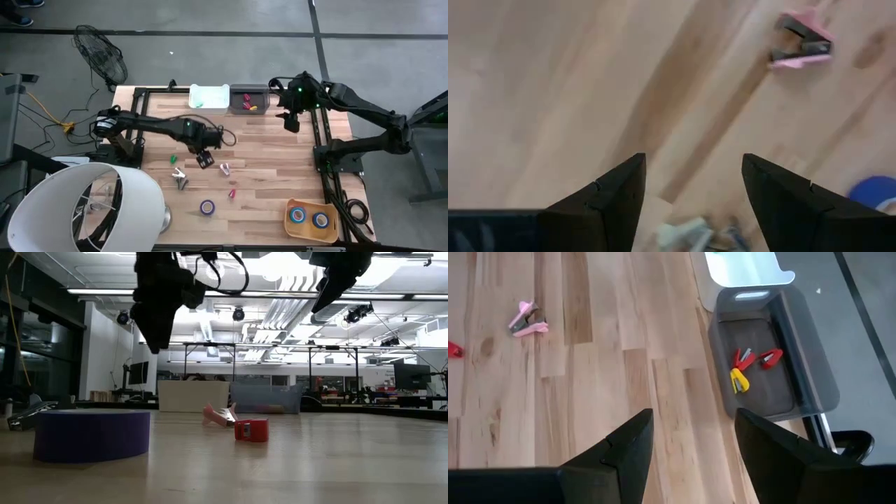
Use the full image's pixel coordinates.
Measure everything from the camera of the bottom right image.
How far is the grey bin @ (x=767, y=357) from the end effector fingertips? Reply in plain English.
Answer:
It's 303 mm.
